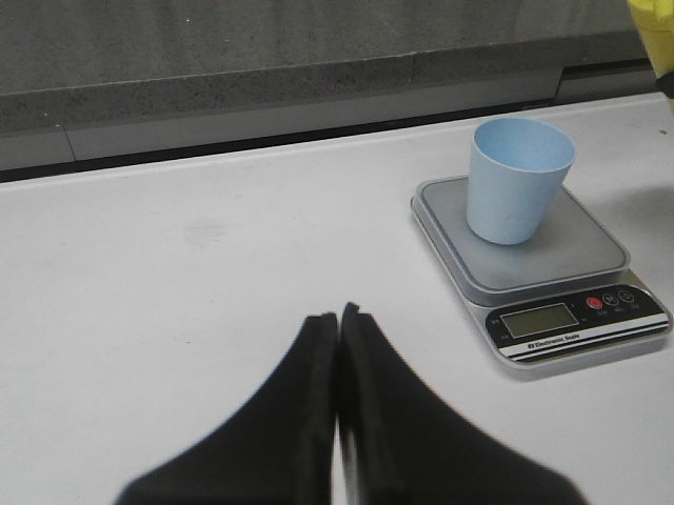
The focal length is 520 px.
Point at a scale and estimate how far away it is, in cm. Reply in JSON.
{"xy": [555, 300], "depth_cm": 40.6}
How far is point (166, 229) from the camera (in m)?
0.490
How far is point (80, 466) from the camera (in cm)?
32.2
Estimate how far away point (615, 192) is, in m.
0.542
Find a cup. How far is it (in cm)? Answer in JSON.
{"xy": [522, 157], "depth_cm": 42.6}
